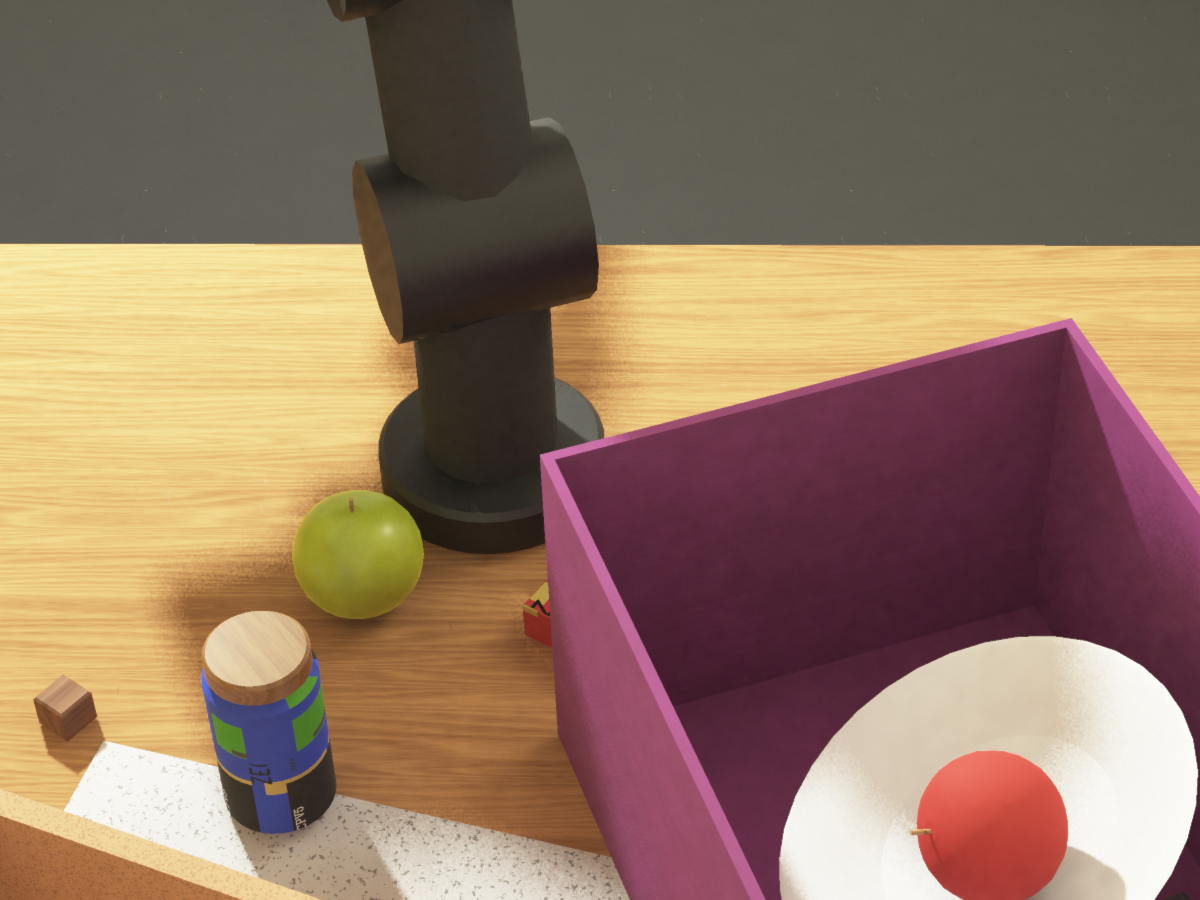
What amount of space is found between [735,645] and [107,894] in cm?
40.2

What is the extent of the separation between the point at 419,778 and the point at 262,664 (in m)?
0.14

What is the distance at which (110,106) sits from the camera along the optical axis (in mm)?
3357

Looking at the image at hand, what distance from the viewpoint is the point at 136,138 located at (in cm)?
330.9

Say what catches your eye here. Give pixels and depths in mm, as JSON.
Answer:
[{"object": "jar", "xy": [268, 722], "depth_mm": 1442}]

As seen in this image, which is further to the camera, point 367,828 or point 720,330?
point 720,330

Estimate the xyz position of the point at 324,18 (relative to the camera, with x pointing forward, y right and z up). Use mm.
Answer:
(3479, -349, 547)

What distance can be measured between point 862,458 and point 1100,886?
30.2 cm

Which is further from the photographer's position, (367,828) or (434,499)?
(434,499)

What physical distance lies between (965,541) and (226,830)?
0.45m

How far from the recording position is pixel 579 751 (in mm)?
1507

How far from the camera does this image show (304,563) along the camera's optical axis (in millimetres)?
1593

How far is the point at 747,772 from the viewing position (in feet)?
5.02

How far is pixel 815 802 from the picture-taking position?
1.37 meters

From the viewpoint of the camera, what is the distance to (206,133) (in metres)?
3.31

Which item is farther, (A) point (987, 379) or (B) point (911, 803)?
(A) point (987, 379)

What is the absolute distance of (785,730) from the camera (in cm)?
155.1

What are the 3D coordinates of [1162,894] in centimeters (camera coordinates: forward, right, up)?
(146.1, 30.0, -23.7)
